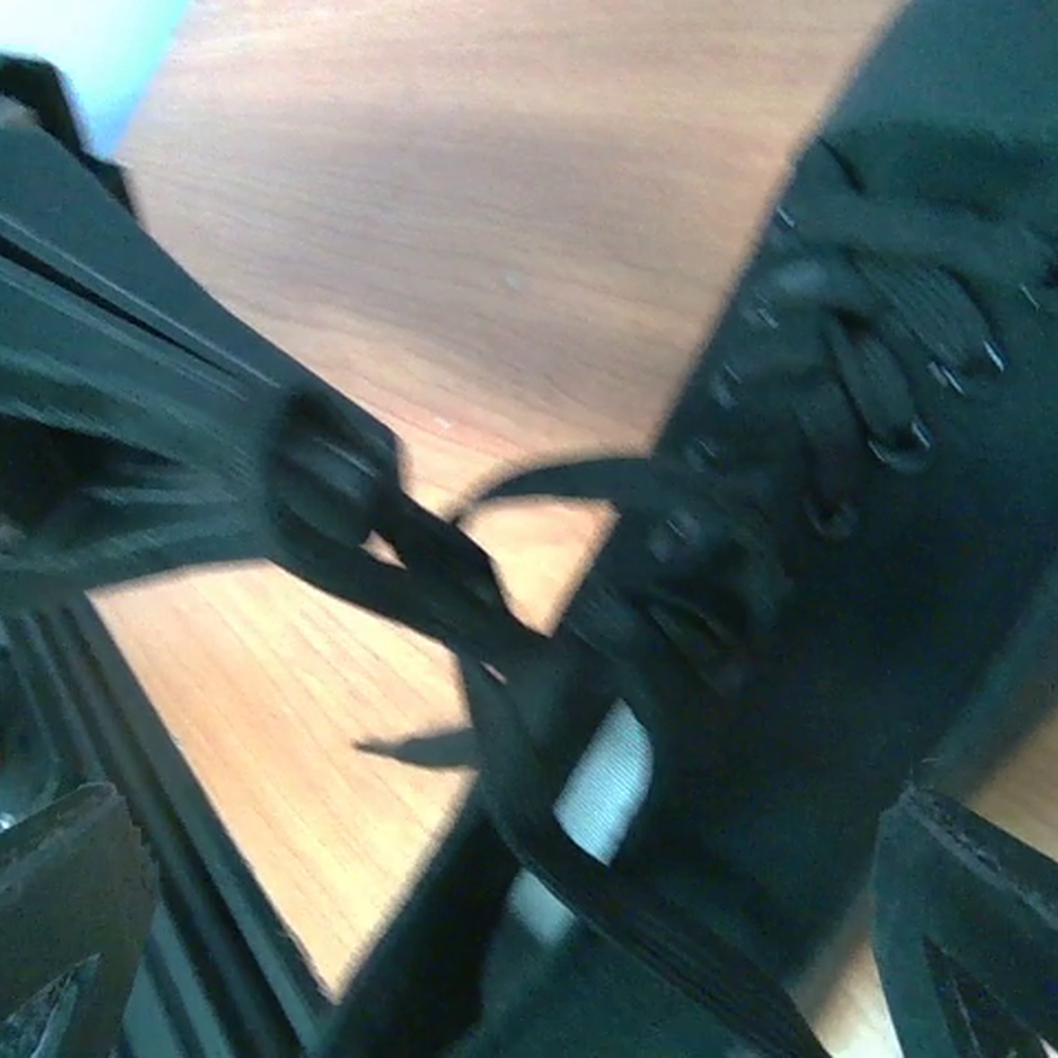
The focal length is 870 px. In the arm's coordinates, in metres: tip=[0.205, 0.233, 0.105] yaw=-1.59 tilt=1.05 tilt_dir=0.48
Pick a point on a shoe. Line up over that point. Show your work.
Shoe: at (935, 441)
Where the gripper would land: (744, 859)
Error right in the image: about 0.040 m
Error up in the image: about 0.061 m
Image right, in the arm's axes = (cos(yaw), sin(yaw)) = (cos(-1.59), sin(-1.59)) = (-0.019, -1.000)
Image up, in the arm's axes = (-sin(yaw), cos(yaw)) = (1.000, -0.019)
Move = error right * image right + error up * image up = 0.040 * (-0.019, -1.000) + 0.061 * (1.000, -0.019) = (0.060, -0.041) m
New position = tip + move = (0.205, 0.233) + (0.060, -0.041) = (0.265, 0.192) m
Length of the move = sqrt(0.060^2 + (-0.041)^2) = 0.073 m
Already lined up (within 0.02 m)? 0.073 >= 0.02, so no
